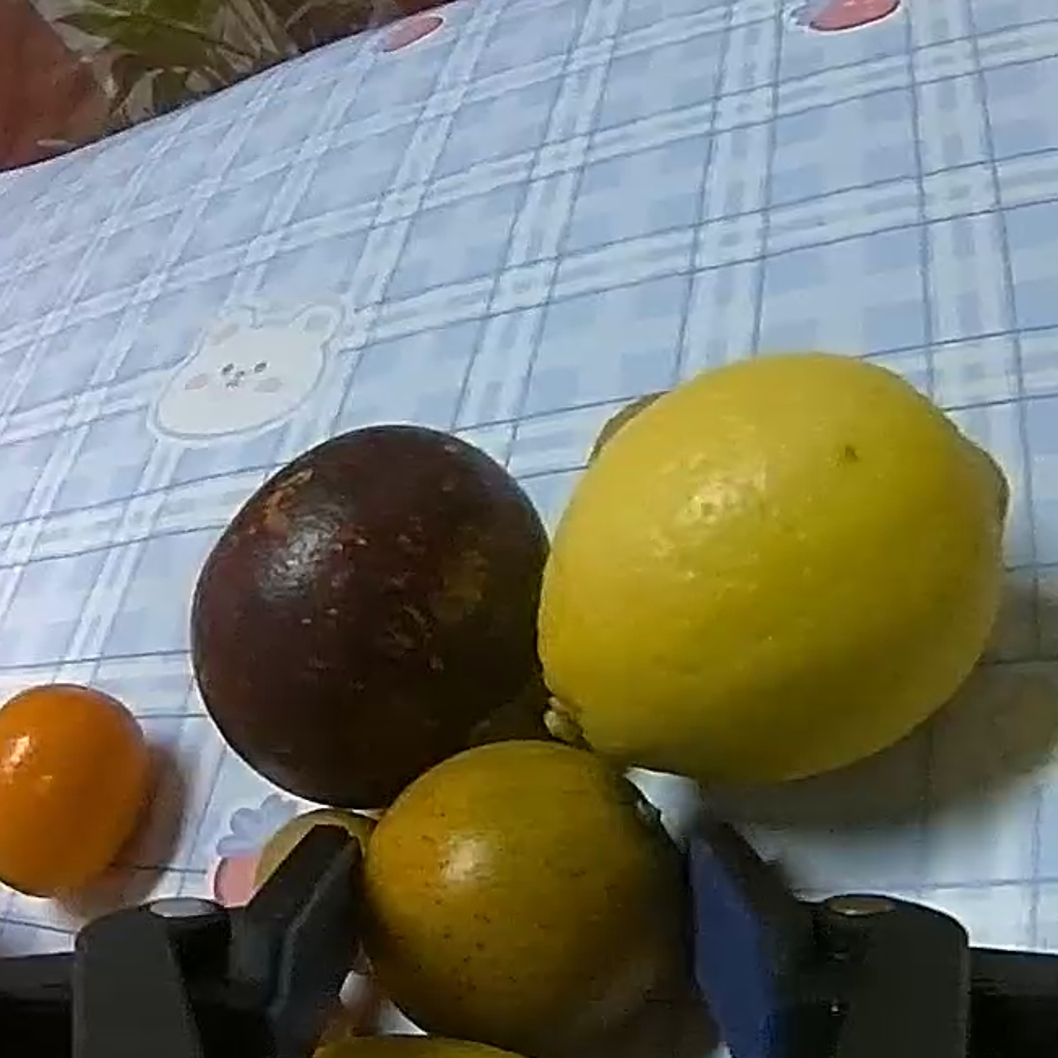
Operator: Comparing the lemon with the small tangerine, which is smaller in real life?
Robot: small tangerine
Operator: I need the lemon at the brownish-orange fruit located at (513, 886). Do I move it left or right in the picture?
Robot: left
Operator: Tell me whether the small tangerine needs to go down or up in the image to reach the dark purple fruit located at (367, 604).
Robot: up
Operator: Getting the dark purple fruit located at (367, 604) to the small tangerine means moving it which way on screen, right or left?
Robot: left
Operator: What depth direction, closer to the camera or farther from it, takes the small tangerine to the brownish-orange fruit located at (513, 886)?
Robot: closer
